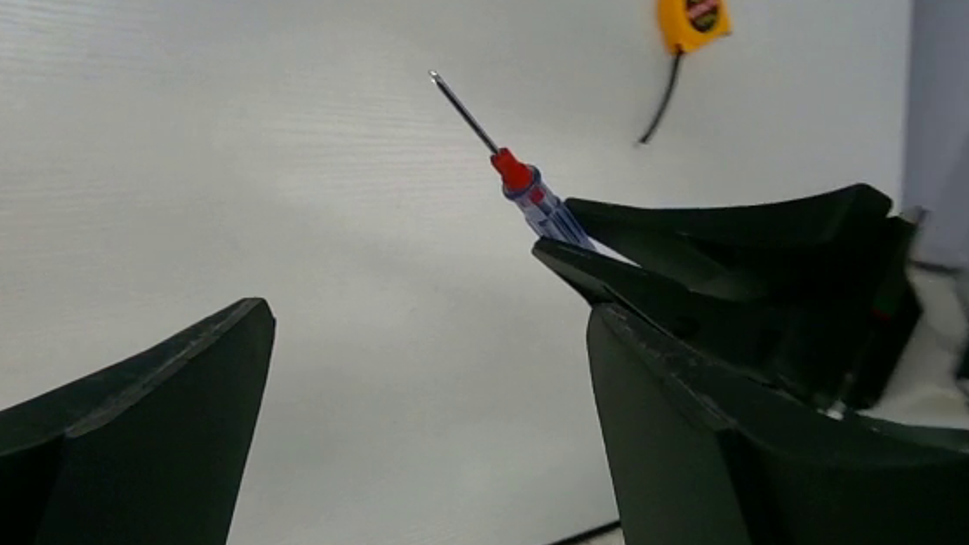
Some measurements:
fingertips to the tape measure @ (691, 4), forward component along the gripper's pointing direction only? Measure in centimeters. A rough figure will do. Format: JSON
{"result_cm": 38}

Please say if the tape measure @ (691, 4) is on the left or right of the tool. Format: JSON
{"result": "right"}

